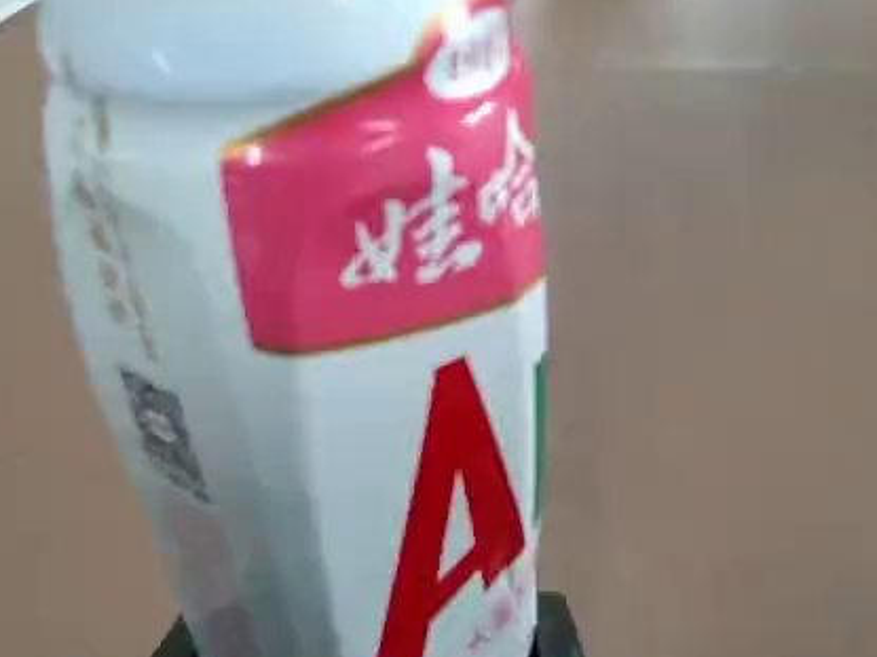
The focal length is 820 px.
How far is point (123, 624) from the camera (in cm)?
21.2
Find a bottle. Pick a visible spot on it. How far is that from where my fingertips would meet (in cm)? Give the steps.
Where the fingertips would meet: pixel (382, 628), depth ~ 15.6 cm
Bottle: pixel (292, 193), depth ~ 6.5 cm
Forward = object depth - fingertip depth = 6.5 - 15.6 = -9.1 cm
Right of the fingertips ~ -0.2 cm
Down from the fingertips ~ -6.4 cm
Distance = sqrt(forward**2 + right**2 + down**2) = sqrt((-9.1)**2 + (-0.2)**2 + (-6.4)**2) = 11.1 cm
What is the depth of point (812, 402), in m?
0.261
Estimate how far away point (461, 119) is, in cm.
7.0
